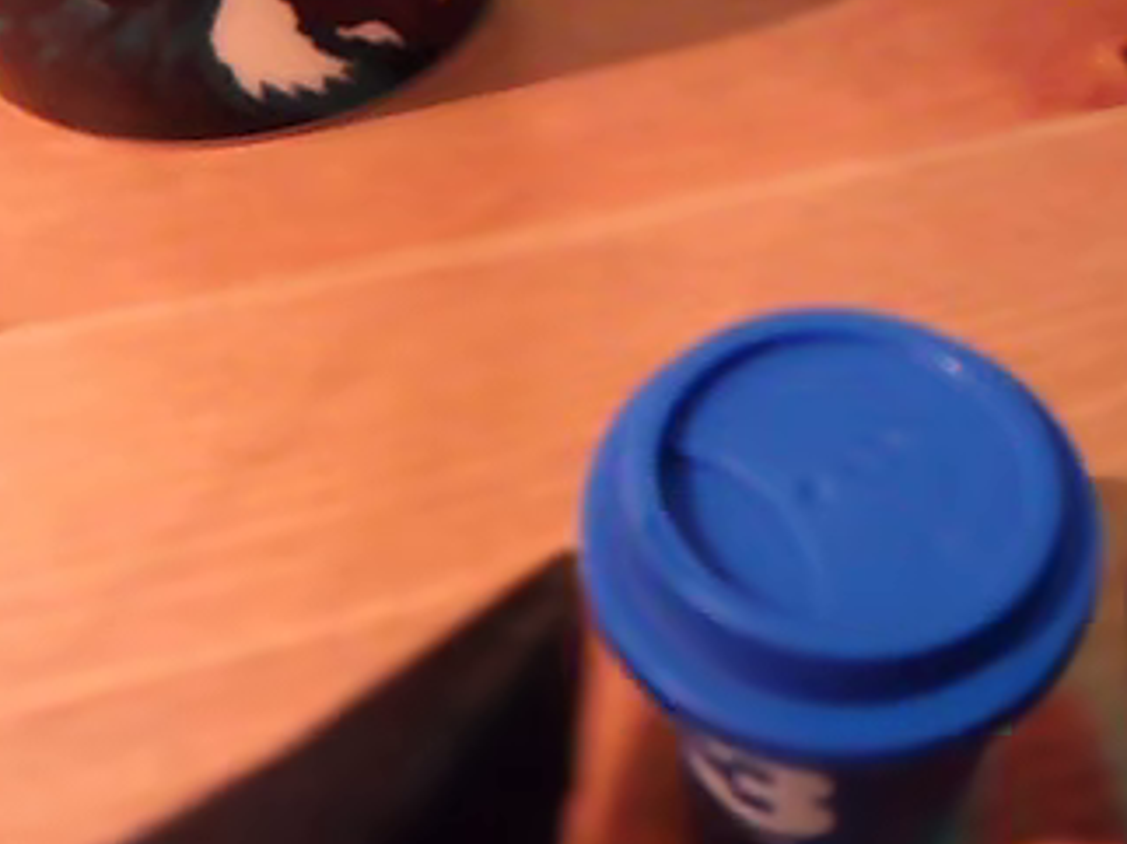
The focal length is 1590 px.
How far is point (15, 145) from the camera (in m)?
0.19
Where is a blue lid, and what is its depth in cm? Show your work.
Location: (838, 520)
Opposite edges: (586, 535), (1097, 535)
Apparent span = 1097 - 586 = 511 px
Actual span: about 3.5 cm
Distance from the camera = focal length * actual span / apparent span = 1590 * 3.5 / 511 = 10.9 cm
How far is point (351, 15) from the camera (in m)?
0.19
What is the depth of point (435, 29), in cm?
19.9
